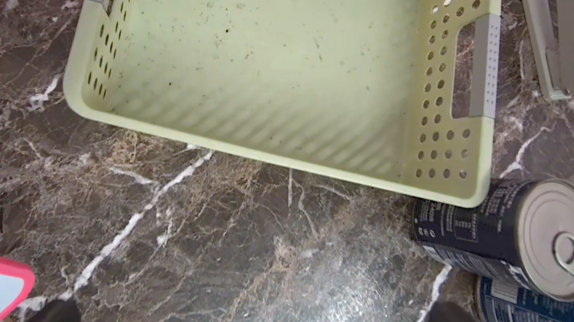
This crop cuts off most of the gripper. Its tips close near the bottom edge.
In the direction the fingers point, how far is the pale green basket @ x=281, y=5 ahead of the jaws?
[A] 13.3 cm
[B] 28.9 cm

[B]

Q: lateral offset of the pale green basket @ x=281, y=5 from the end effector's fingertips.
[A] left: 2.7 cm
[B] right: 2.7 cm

[B]

